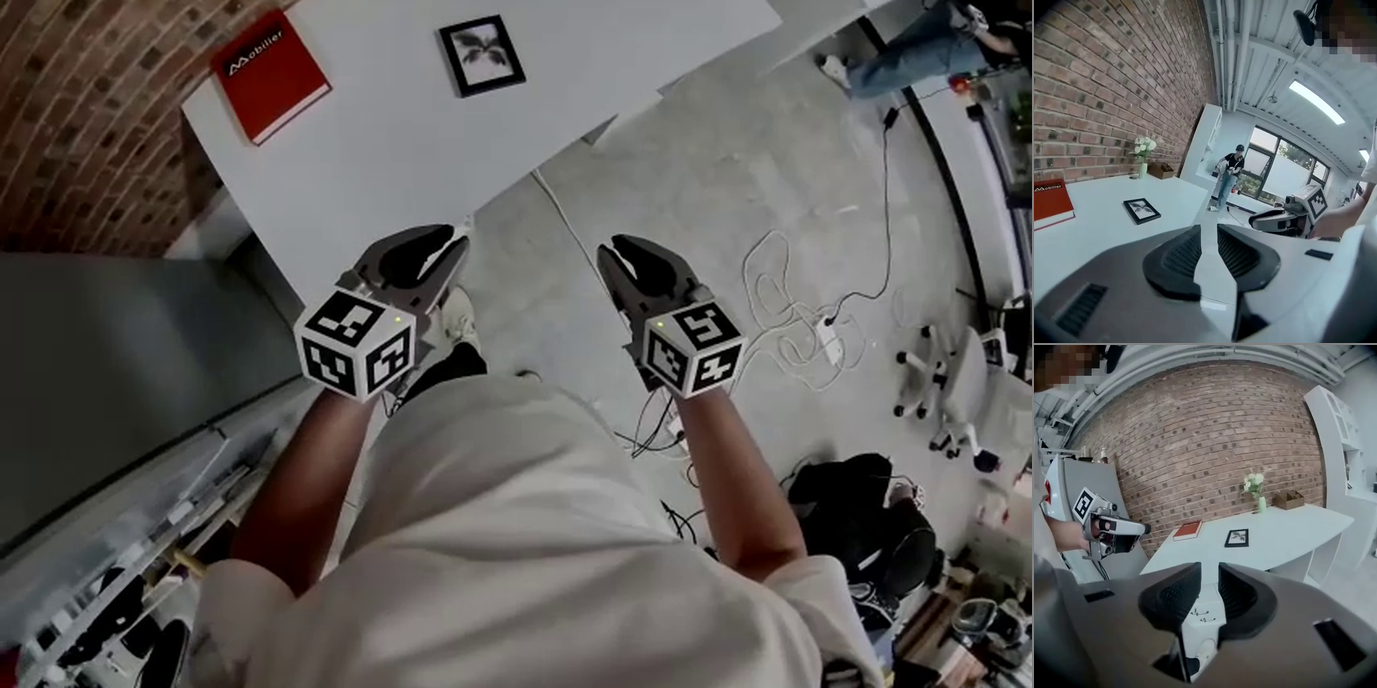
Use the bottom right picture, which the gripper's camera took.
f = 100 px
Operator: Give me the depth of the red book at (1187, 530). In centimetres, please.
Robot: It's 73.1 centimetres away.
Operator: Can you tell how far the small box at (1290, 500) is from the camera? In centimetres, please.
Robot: Roughly 67.9 centimetres from the viewpoint.
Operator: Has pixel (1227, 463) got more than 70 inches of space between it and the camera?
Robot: No
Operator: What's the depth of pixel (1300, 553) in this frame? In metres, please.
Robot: Roughly 0.280 metres.
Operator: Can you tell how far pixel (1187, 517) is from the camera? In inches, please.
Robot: 35.3 inches, roughly.
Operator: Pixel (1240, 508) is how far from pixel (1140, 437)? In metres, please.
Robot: roughly 1.116 metres
